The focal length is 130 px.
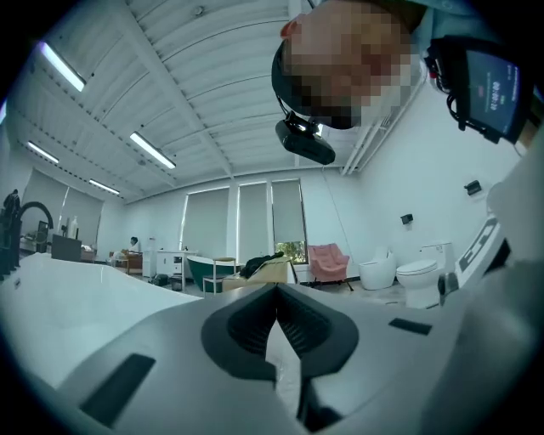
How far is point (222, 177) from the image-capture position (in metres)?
3.567

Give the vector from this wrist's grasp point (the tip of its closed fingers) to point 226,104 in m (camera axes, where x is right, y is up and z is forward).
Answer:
(-0.803, 1.939, 1.529)

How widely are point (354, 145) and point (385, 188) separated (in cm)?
107.3

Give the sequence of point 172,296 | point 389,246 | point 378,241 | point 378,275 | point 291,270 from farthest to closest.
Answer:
1. point 378,241
2. point 389,246
3. point 378,275
4. point 291,270
5. point 172,296

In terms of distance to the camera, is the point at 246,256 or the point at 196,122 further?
the point at 246,256

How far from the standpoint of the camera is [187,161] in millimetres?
2826

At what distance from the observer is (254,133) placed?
2301 mm

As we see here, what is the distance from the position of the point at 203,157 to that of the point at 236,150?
2.903 ft

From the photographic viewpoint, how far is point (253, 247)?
3083 mm

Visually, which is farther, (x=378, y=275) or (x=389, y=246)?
(x=389, y=246)

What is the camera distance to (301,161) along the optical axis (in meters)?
3.056

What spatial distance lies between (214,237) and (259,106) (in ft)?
10.103

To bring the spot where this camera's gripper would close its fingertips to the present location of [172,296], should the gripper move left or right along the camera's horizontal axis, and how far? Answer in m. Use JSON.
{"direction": "left", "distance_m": 0.461}

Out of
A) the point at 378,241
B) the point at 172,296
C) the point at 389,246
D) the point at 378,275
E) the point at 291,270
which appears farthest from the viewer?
the point at 378,241

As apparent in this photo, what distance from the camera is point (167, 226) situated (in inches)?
132.30

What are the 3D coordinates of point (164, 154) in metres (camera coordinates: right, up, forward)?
(-2.682, 1.577, 2.369)

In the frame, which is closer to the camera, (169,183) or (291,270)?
(291,270)

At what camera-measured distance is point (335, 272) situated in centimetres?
197.9

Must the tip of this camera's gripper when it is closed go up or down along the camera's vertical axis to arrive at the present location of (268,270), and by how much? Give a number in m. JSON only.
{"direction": "down", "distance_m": 0.530}

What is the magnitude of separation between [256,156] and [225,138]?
2.844 ft

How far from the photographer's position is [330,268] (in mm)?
2124

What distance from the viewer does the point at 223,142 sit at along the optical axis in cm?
243.2

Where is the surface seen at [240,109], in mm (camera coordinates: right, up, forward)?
(-571, 1863, 1755)

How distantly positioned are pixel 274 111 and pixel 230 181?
223.6 centimetres

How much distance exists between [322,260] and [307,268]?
43.1 cm

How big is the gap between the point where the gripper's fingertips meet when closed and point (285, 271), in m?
1.350

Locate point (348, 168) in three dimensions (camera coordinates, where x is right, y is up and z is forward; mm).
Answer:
(1915, 1313, 2973)
